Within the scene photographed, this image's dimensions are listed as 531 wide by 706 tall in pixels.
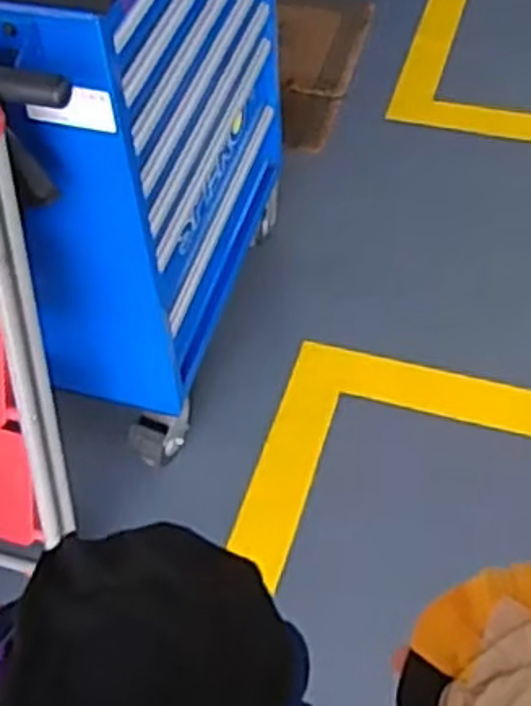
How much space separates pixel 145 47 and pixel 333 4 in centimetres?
152.3

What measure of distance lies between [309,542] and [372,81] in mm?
1208

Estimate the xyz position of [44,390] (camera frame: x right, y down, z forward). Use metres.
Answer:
(-0.290, 0.046, 1.213)

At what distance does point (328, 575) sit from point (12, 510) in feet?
1.744

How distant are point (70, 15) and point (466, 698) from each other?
2.754 ft

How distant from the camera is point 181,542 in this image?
480 mm

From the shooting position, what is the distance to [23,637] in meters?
0.426

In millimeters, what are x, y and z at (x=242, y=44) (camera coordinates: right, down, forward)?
(-38, -513, 1495)

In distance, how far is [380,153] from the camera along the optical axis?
84.53 inches

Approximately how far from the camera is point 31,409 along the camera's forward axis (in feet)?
3.962

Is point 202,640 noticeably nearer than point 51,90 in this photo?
Yes

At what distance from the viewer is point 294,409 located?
5.674 feet

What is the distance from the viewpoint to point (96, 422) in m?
1.533

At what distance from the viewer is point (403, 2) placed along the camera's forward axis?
243.9 cm

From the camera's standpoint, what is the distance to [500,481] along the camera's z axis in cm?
170.1

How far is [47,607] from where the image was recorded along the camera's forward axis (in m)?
0.438

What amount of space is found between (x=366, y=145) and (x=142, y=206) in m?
1.086

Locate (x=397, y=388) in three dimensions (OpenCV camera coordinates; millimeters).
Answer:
(249, 64, 1762)

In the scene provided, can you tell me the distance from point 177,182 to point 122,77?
26.4 centimetres
